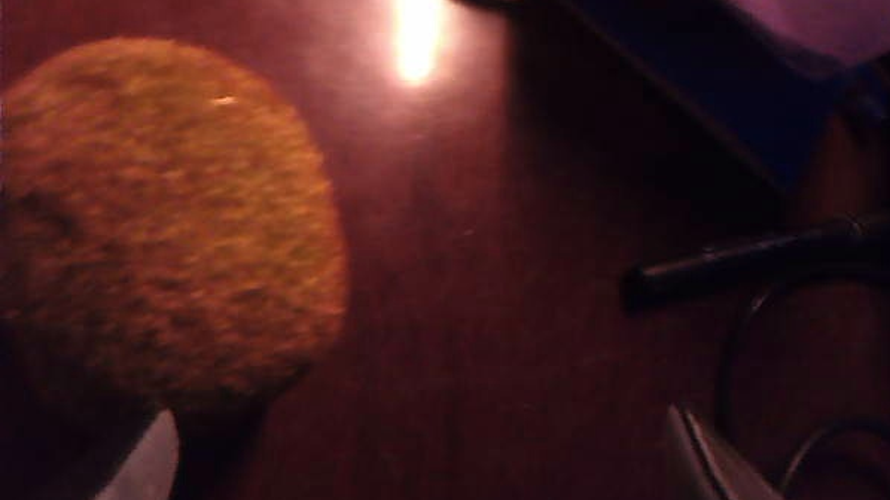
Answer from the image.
lateral correction for the kiwi at (164, 220) - left
the kiwi at (164, 220) vert. offset from the gripper's centerline, wrist cam - up 1.8 centimeters
range to the kiwi at (164, 220) - 10.3 centimeters
